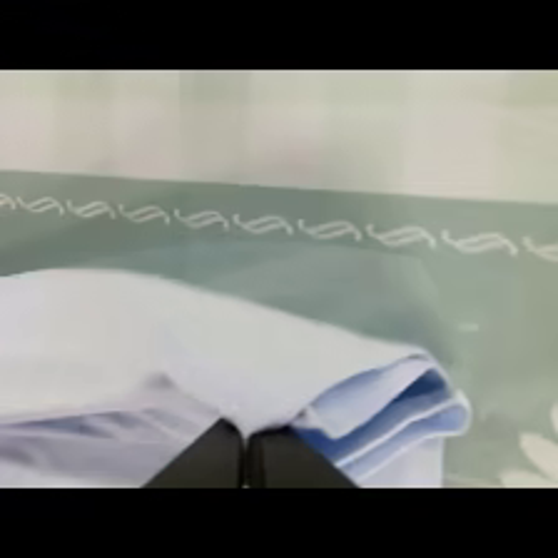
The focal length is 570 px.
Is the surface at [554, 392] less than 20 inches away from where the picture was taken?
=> Yes.
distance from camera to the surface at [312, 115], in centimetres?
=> Approx. 28.2 centimetres.
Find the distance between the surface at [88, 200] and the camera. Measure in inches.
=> Approx. 13.1 inches.
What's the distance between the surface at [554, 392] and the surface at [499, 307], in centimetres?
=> Approx. 4.6 centimetres.
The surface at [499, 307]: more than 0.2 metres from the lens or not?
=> Yes.
